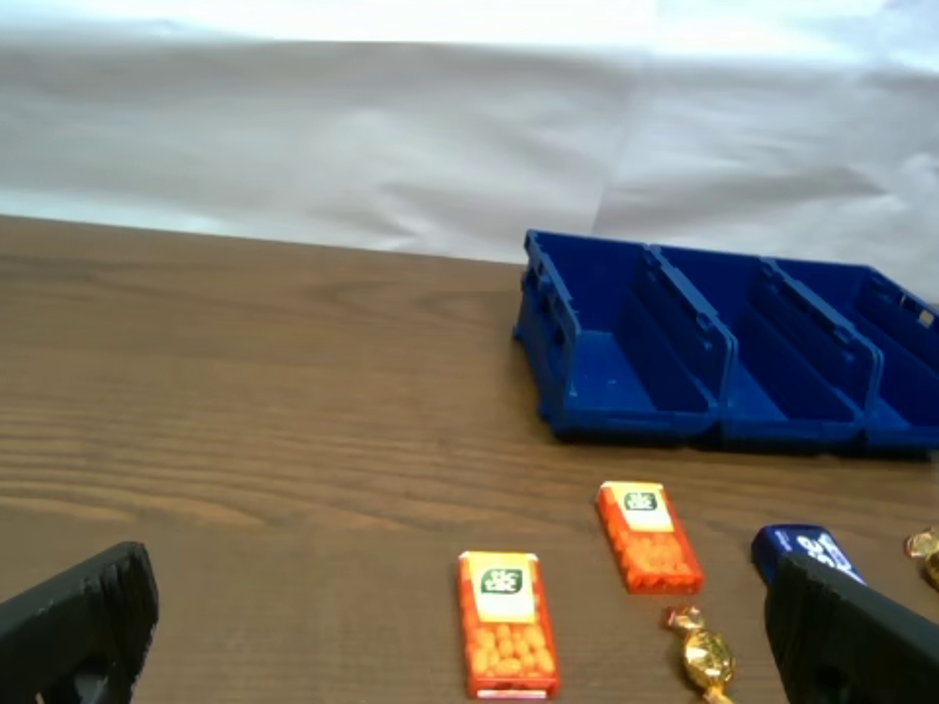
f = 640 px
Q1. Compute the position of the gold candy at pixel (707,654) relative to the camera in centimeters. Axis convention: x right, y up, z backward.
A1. (11.3, -13.0, -27.4)

